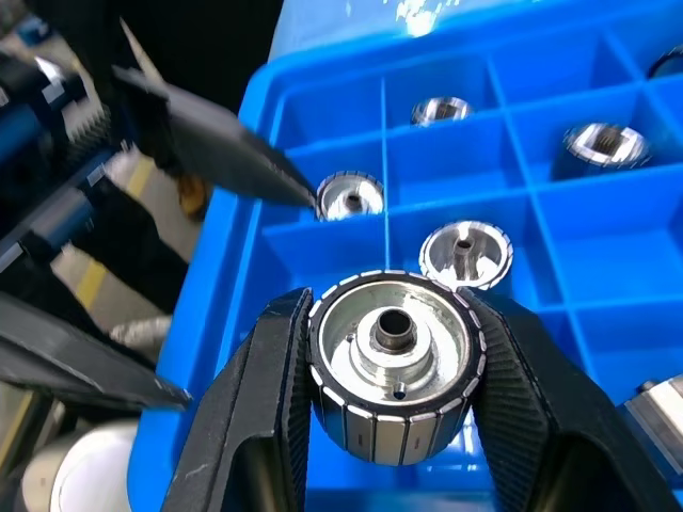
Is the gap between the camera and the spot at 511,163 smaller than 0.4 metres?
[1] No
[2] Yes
[2] Yes
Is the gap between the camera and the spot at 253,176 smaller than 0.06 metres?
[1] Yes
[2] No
[2] No
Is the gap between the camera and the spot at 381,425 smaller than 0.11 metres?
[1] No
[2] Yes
[2] Yes
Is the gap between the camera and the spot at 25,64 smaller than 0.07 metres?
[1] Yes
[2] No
[2] No
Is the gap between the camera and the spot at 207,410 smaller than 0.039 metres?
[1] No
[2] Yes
[1] No
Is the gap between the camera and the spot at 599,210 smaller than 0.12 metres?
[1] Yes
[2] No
[2] No
